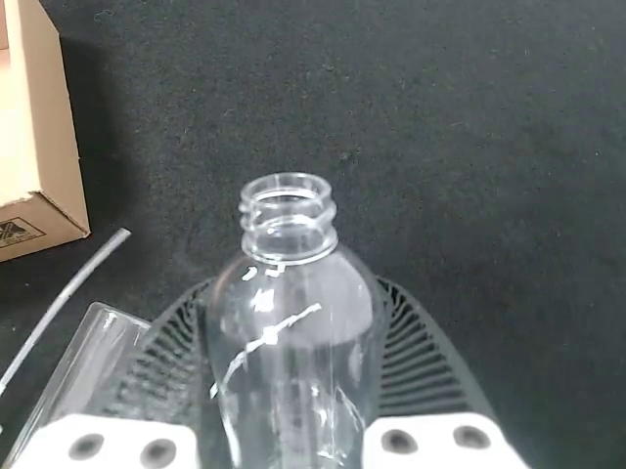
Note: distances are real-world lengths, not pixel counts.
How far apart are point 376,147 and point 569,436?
6.76 inches

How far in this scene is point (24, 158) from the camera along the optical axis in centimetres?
19.9

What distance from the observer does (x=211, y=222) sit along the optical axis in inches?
9.55

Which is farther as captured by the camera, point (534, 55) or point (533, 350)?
point (534, 55)

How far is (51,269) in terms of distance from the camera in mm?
234

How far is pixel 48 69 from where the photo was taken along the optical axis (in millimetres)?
252

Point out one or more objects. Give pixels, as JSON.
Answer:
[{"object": "open bottle", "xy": [291, 323]}]

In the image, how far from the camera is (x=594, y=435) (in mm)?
199

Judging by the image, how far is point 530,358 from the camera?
212 mm

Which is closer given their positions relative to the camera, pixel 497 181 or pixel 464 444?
pixel 464 444

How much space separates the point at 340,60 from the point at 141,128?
0.429ft

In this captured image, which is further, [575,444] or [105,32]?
[105,32]

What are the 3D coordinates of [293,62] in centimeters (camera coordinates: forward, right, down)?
(28.4, -0.9, -10.7)

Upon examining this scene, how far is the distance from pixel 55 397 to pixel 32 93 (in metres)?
0.15

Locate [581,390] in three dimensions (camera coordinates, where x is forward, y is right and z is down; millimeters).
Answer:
(207, 127, 75)

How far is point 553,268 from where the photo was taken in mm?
229

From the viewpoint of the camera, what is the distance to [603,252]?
231mm

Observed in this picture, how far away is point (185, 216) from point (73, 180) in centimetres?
6.1
